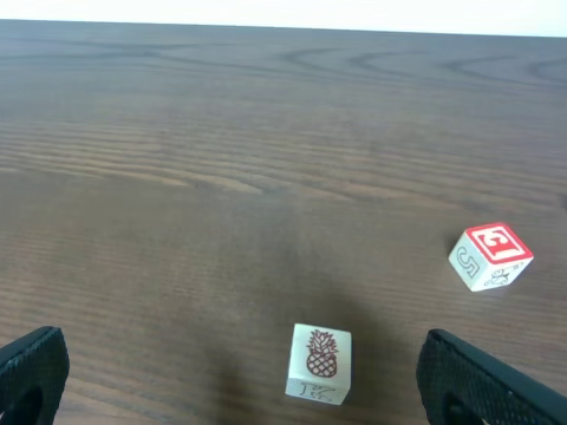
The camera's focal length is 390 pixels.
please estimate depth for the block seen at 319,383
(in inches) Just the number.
7.4
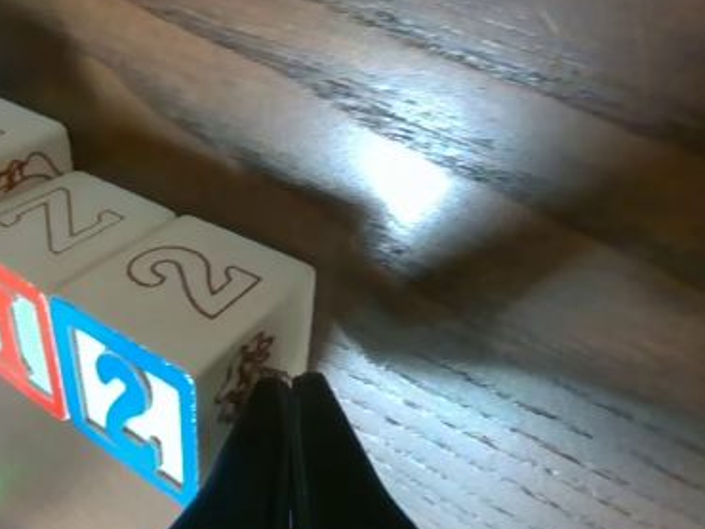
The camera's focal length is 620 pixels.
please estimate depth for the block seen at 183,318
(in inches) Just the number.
3.4
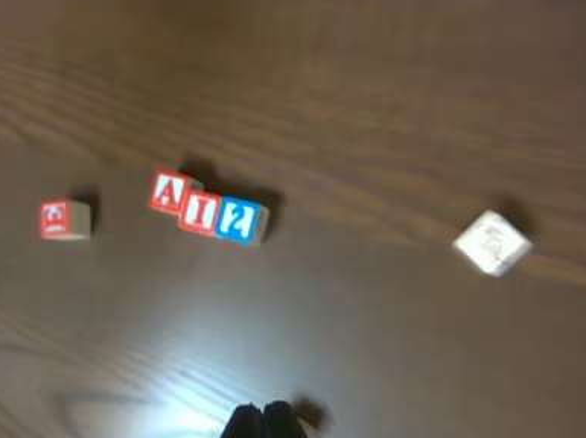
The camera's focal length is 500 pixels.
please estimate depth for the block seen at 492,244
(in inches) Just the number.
12.5
